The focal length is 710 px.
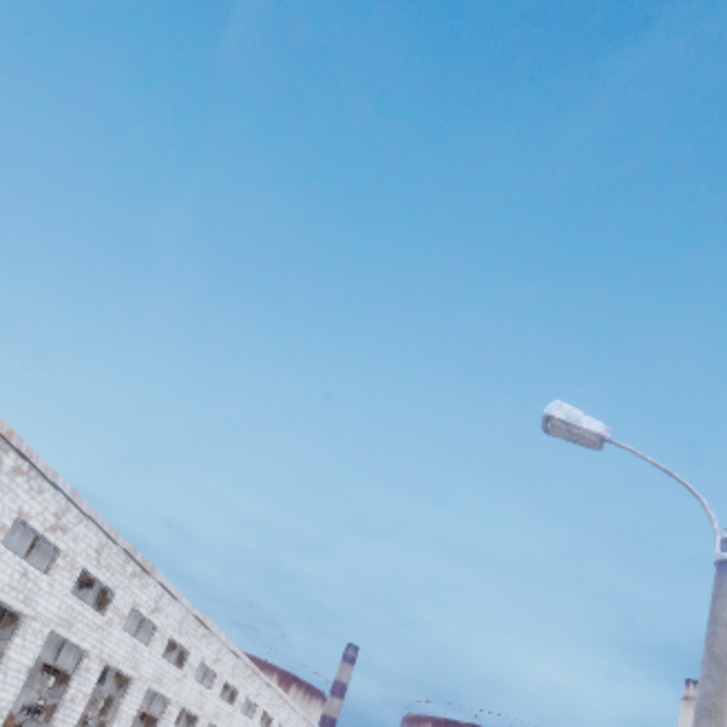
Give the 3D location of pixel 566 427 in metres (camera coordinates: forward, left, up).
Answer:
(9.64, -2.66, -0.97)

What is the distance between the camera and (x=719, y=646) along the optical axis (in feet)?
25.1

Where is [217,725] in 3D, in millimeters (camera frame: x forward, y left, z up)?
(38635, 8781, -21884)

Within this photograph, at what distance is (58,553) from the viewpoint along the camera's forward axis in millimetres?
23678

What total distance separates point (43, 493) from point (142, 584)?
8432 millimetres

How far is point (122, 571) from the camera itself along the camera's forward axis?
27.5 metres

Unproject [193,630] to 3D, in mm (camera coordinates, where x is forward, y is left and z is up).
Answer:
(34107, 8859, -13995)

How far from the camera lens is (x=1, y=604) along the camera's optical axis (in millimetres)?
21287

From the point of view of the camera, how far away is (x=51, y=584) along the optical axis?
23365 mm

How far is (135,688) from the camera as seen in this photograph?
96.5ft

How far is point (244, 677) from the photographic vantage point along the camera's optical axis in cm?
4150

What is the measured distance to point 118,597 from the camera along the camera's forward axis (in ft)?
89.8

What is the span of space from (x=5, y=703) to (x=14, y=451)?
8902mm

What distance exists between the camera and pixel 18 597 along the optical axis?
21834mm

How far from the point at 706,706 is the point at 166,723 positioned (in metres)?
32.3
